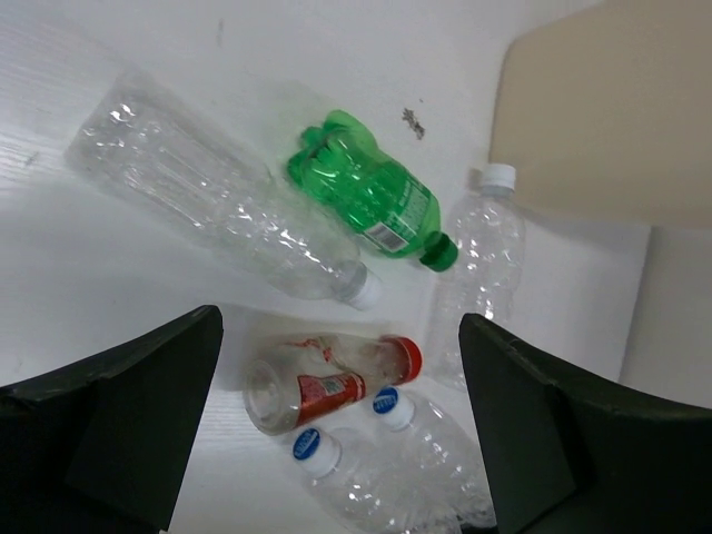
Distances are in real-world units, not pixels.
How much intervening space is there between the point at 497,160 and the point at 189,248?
0.308m

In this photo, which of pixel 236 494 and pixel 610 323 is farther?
pixel 610 323

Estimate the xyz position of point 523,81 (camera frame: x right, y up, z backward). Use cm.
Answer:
(15.9, 18.0, -41.3)

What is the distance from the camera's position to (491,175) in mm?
402

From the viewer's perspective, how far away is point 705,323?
25.76 inches

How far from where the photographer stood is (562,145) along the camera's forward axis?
37.6cm

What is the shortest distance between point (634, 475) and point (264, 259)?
0.907 feet

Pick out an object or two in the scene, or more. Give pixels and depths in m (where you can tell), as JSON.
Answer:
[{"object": "red-labelled bottle", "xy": [323, 384], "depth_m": 0.282}, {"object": "green bottle", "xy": [367, 200], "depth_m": 0.296}, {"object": "clear bottle", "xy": [211, 189]}]

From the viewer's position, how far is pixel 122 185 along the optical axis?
0.252 meters

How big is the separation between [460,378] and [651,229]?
0.502 meters

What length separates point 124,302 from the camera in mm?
261

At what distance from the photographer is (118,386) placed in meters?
0.087

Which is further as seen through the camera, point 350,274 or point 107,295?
point 350,274

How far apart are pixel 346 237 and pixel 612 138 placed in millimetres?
223

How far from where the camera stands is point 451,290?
1.426 ft

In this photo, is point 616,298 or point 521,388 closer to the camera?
point 521,388

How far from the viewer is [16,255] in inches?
8.94

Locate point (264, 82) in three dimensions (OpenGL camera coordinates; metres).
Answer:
(-0.062, 0.127, -0.295)
